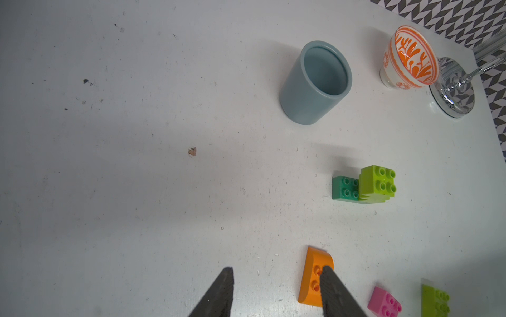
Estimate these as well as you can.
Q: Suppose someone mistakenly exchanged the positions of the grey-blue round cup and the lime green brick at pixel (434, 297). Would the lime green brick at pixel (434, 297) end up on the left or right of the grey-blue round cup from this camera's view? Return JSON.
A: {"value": "left"}
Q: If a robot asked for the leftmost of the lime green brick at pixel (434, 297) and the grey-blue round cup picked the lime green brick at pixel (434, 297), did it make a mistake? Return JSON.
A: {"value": "yes"}
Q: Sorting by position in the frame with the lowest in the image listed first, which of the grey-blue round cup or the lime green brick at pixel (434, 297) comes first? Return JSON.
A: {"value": "the lime green brick"}
